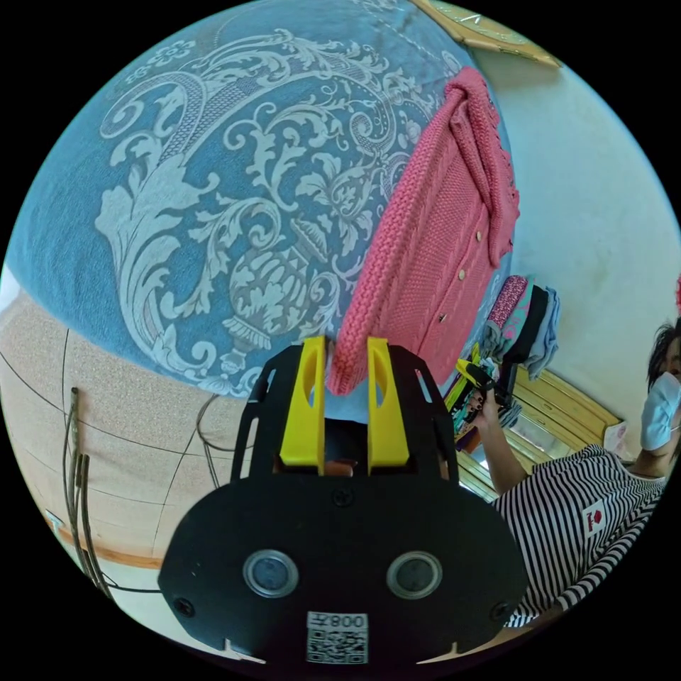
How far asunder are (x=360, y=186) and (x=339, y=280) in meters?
0.114

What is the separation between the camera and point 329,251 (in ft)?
0.651

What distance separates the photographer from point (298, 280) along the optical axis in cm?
19.0

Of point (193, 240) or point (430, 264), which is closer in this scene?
point (193, 240)

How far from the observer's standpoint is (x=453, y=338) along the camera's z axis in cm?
55.6

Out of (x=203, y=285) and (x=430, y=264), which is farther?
(x=430, y=264)

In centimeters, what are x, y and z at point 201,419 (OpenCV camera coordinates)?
(-75.1, 39.1, 86.5)

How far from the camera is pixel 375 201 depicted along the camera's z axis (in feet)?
0.666

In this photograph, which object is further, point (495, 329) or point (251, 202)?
point (495, 329)

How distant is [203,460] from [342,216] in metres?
1.485

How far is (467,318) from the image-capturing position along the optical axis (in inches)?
23.14

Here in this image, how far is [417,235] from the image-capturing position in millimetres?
255

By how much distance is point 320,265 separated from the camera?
0.199m

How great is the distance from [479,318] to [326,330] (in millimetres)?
907

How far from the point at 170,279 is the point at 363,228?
0.675 ft

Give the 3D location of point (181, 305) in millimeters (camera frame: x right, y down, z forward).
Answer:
(-128, -33, 126)

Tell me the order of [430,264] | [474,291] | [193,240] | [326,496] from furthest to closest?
[474,291], [430,264], [193,240], [326,496]

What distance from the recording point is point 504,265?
82.3cm

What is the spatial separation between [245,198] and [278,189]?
0.100 feet

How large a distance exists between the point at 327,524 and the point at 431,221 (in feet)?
1.226

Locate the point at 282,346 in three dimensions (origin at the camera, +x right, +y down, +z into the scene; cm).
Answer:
(-6.4, 0.0, 21.0)

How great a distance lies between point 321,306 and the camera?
0.225 meters

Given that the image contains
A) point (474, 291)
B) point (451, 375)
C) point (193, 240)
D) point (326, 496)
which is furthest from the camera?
point (451, 375)
